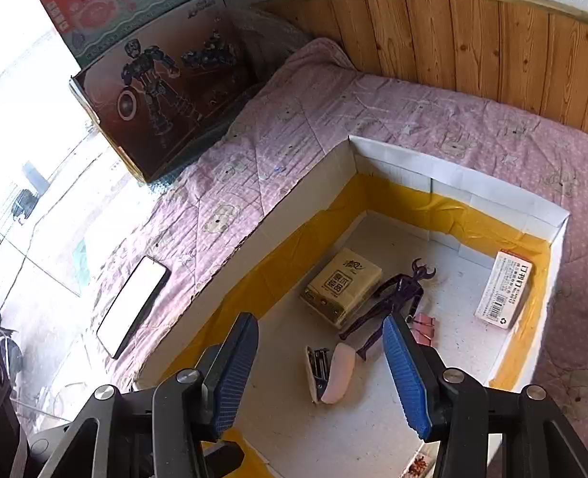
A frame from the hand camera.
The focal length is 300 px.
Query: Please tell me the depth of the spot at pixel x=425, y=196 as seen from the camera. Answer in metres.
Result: 0.263 m
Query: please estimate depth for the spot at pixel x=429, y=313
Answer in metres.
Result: 0.267 m
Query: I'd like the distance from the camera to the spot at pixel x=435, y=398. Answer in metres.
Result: 0.067 m
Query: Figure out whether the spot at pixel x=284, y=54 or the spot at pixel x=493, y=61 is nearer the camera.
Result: the spot at pixel x=493, y=61
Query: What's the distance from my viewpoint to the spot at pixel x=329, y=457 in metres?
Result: 0.217 m
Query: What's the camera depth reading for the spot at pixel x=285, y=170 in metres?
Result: 0.480 m
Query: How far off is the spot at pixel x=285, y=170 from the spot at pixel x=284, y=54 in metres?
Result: 0.406 m
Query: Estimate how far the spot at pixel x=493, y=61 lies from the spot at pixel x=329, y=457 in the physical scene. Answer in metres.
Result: 0.642 m
